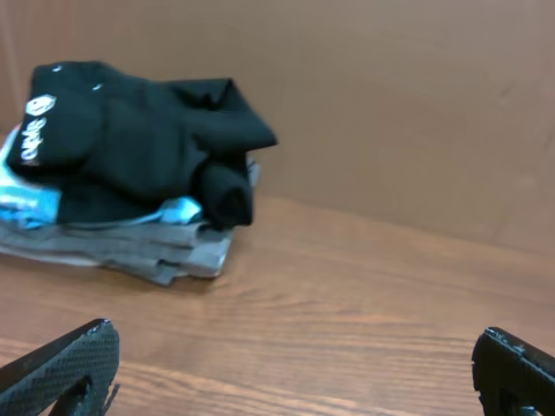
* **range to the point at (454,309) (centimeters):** 44.6
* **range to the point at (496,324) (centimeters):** 43.4
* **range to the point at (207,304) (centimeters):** 37.3
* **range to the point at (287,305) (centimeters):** 39.4
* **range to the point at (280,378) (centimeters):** 31.1
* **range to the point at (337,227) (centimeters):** 57.7
